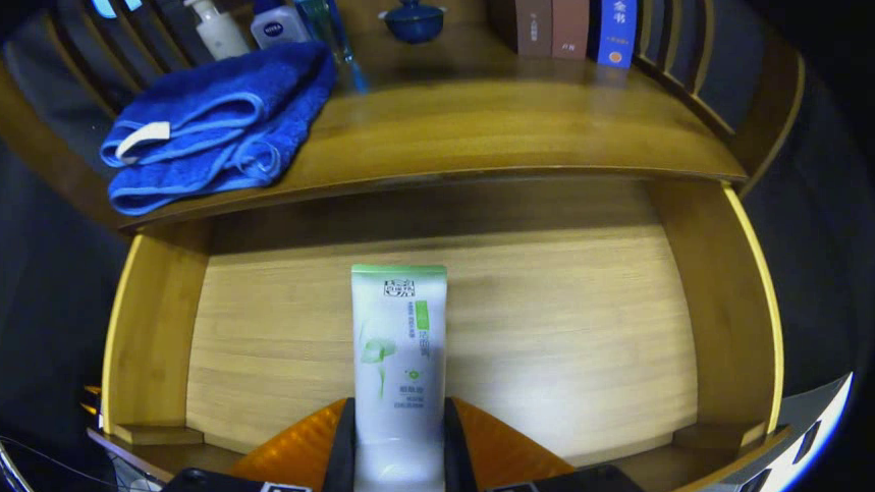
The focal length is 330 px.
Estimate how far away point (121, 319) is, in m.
0.207
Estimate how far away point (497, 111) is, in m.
0.198
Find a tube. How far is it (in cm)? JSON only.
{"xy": [398, 363], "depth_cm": 12.3}
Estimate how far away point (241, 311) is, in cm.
30.5
